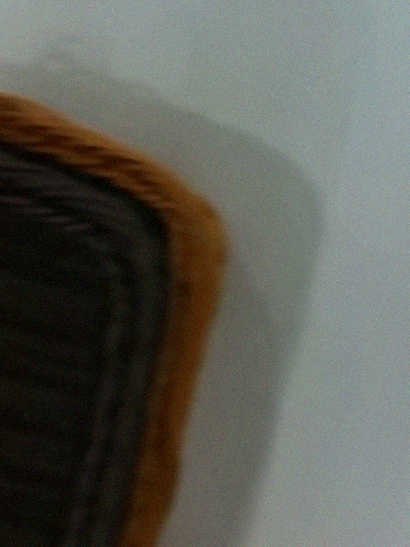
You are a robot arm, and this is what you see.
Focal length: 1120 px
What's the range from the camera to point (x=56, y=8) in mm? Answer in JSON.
{"answer_mm": 515}

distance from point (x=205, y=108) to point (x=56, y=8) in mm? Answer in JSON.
{"answer_mm": 86}

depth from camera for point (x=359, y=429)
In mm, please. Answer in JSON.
{"answer_mm": 486}

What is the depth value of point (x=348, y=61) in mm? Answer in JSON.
{"answer_mm": 464}

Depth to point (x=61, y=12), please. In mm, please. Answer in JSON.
{"answer_mm": 514}

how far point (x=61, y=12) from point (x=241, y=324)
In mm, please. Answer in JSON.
{"answer_mm": 164}

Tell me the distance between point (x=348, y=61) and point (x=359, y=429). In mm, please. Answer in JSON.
{"answer_mm": 157}

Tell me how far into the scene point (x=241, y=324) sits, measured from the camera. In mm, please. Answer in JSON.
{"answer_mm": 502}

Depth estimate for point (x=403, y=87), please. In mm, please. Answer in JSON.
{"answer_mm": 455}

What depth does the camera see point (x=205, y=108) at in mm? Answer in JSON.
{"answer_mm": 494}

